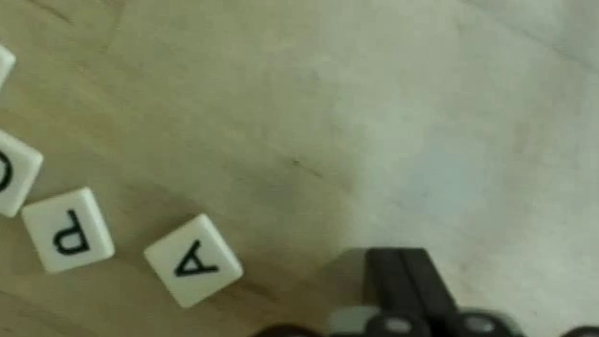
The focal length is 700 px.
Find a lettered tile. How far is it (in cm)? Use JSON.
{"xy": [190, 257], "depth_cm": 17.7}
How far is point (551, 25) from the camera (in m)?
0.154
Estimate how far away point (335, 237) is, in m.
0.175
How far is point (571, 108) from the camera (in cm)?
15.9
